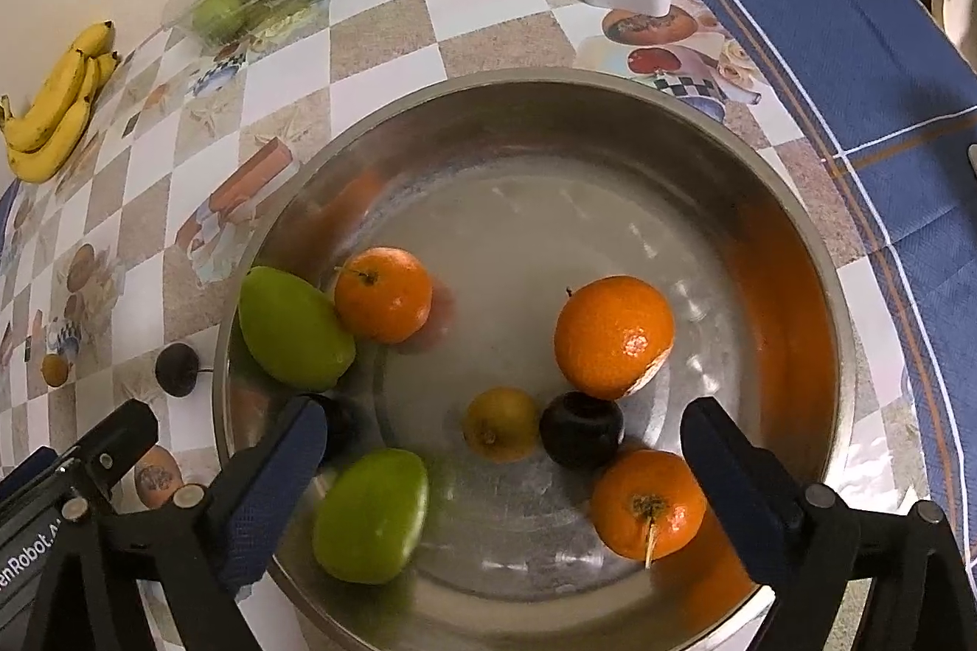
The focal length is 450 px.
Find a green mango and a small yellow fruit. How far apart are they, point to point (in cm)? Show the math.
Green mango: pixel (293, 329), depth ≈ 14.8 cm
Small yellow fruit: pixel (501, 423), depth ≈ 13.8 cm
Gap across the image ≈ 7.9 cm
Depth gap = 14.8 − 13.8 = 1.0 cm
Total distance = √(gap across the image² + depth gap²) = √(7.9² + 1.0²) = 8.0 cm
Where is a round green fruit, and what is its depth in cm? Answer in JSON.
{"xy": [374, 514], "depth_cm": 13.1}
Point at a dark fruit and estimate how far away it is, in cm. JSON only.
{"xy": [582, 429], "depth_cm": 13.4}
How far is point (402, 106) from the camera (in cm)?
17.3
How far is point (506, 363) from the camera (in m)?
0.168
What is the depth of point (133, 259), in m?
0.231
